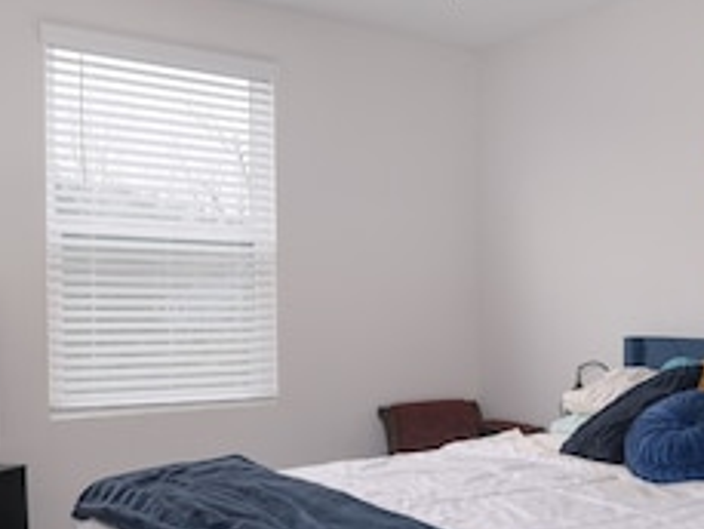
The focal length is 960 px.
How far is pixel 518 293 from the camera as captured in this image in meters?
5.20

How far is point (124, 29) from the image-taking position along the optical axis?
183 inches

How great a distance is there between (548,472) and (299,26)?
287cm

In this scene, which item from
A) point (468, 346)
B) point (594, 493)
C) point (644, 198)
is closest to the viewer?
point (594, 493)

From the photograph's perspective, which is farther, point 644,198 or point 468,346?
point 468,346

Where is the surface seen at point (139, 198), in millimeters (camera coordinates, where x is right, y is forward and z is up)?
(-899, 4699, 284)

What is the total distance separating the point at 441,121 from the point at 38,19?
200 centimetres

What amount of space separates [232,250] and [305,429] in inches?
37.4

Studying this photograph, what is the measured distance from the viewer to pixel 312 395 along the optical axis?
4.98 meters

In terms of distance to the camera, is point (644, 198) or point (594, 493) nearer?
point (594, 493)

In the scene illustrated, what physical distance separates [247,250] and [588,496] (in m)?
2.65

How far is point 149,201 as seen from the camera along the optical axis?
15.5 feet

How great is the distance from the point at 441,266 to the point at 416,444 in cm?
104

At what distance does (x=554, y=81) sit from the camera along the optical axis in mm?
4969

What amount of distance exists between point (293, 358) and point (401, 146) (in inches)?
50.6

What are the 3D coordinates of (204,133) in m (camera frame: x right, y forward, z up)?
(-0.64, 4.83, 0.60)

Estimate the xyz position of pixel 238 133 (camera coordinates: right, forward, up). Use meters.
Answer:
(-0.50, 4.90, 0.61)

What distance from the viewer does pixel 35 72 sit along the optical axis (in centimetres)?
450

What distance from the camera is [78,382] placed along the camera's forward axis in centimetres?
455

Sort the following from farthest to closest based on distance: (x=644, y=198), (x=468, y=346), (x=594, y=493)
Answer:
(x=468, y=346)
(x=644, y=198)
(x=594, y=493)

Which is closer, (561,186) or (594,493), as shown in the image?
(594,493)

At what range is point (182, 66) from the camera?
4760 mm

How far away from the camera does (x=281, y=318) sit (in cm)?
493
